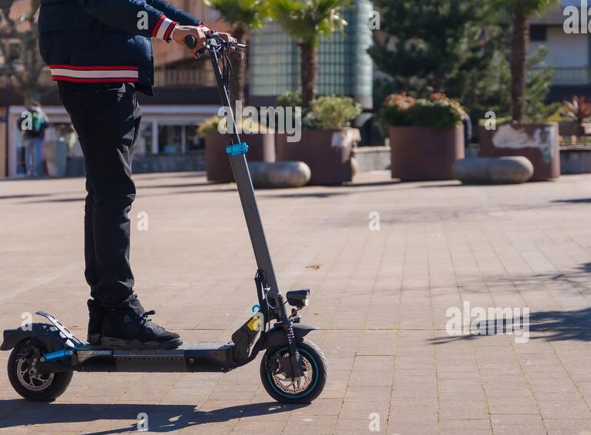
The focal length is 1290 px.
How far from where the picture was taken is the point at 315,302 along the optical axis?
8.06 meters

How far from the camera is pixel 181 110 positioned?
171 ft

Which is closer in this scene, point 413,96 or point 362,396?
point 362,396

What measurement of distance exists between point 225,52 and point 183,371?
124cm

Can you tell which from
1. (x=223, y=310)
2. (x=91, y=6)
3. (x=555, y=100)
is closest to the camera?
(x=91, y=6)

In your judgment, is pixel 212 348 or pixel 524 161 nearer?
pixel 212 348

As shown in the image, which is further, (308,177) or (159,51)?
(159,51)

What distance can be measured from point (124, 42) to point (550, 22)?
49.7 m

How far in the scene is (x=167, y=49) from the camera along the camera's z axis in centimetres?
6905

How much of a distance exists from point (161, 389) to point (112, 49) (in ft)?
4.88

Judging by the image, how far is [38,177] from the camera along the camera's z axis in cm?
3241

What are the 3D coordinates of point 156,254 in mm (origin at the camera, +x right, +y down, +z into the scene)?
(-1230, 328, 11380)

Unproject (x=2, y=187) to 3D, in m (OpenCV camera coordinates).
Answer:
(-6.03, -0.62, 26.36)

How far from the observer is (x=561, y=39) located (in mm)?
53730

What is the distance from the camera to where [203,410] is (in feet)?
16.3

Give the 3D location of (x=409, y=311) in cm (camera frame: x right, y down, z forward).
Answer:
(67, 55, 756)

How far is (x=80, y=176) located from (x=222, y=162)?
882 centimetres

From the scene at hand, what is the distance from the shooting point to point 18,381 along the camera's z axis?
16.9 ft

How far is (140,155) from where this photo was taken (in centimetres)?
3713

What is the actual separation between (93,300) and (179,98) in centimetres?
4741

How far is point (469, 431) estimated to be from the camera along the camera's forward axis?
4.52 metres

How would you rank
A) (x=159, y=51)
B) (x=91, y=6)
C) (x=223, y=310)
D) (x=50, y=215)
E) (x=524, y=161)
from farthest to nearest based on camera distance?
(x=159, y=51) > (x=524, y=161) > (x=50, y=215) > (x=223, y=310) > (x=91, y=6)

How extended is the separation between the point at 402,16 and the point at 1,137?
101ft
